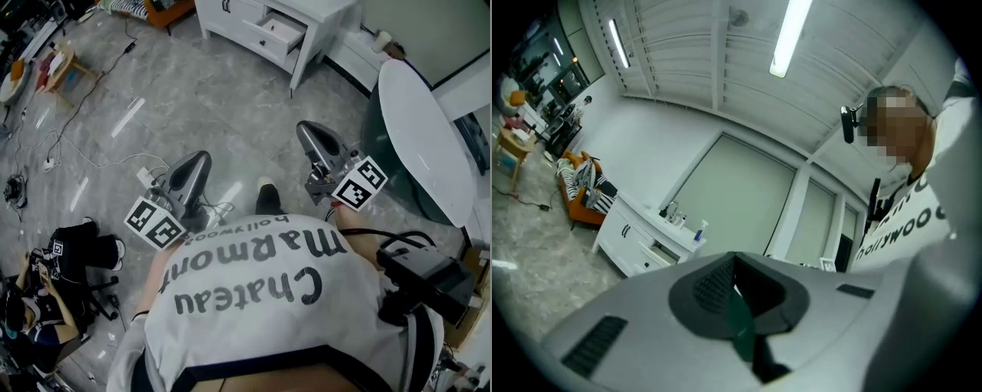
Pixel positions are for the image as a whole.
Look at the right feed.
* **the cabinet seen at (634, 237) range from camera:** 81 cm
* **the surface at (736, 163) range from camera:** 189 cm
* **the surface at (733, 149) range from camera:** 197 cm
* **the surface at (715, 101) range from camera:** 163 cm
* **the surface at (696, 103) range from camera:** 185 cm
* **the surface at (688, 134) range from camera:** 181 cm
